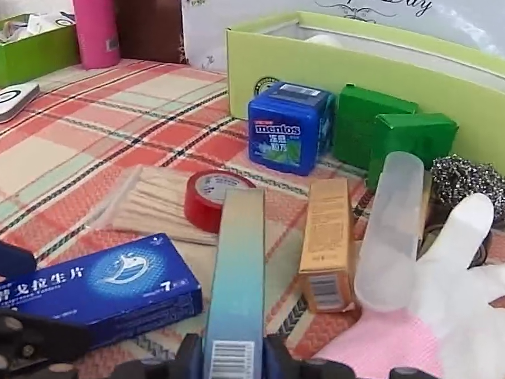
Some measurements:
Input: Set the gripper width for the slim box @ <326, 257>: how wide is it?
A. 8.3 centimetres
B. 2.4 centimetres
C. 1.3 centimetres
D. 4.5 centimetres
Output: B
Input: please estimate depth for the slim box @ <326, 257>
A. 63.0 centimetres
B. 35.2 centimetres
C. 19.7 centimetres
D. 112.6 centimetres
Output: C
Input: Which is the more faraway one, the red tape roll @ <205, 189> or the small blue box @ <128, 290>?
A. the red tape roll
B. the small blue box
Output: A
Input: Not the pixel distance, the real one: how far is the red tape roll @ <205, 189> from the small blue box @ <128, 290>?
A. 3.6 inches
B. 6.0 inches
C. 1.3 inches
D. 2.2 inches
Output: A
